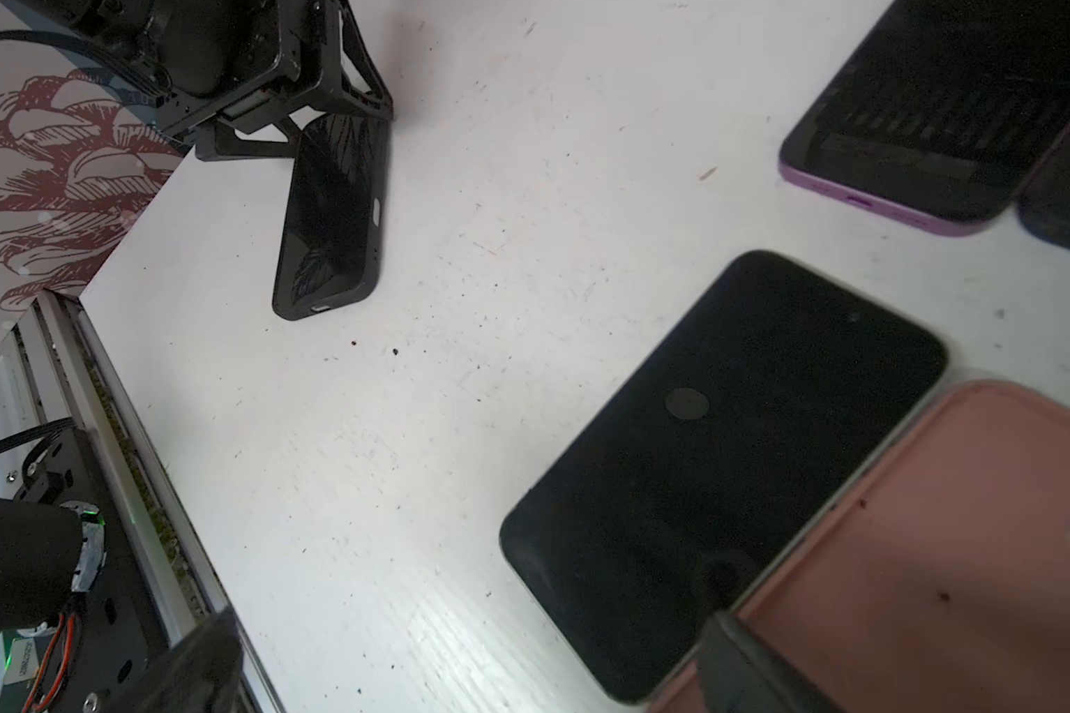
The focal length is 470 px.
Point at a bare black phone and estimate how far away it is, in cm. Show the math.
Position in the image: (723, 464)
Edge pixels: (560, 631), (859, 295)
Apparent size = sqrt((859 - 560)^2 + (631 - 295)^2) = 450 px
Physical size: about 14.6 cm
Distance from the camera = focal length * physical size / apparent size = 470 * 14.6 / 450 = 15.2 cm
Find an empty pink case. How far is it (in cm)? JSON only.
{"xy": [962, 571], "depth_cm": 13.0}
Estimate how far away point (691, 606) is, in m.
0.15
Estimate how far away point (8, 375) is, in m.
0.42
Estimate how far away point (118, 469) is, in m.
0.31
